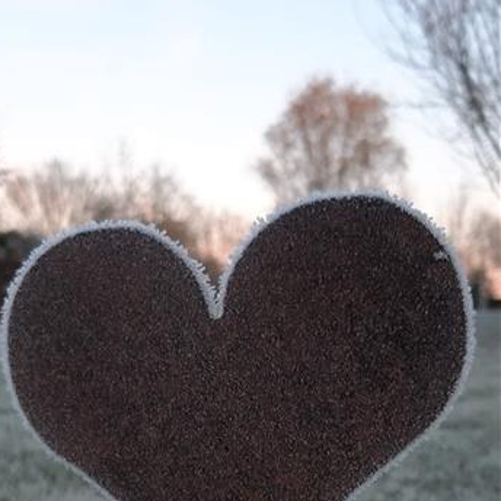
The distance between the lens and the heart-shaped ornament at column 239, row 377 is 48 cm.
